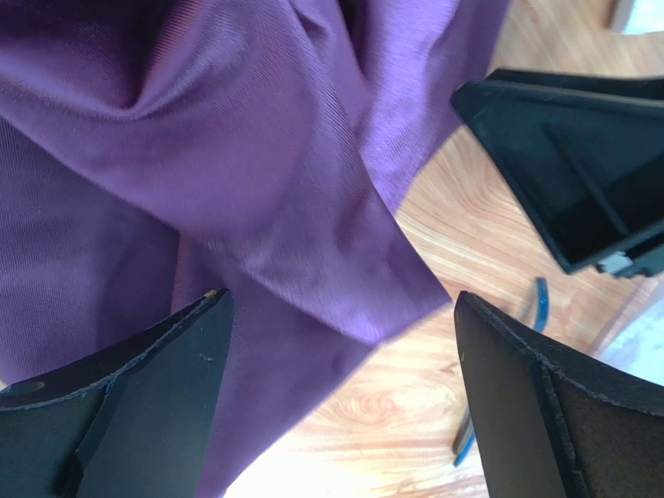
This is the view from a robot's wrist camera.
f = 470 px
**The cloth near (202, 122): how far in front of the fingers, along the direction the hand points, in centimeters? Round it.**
That'd be 6 centimeters.

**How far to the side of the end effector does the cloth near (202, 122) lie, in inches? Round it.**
2 inches left, roughly.

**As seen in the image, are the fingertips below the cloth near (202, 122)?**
Yes.

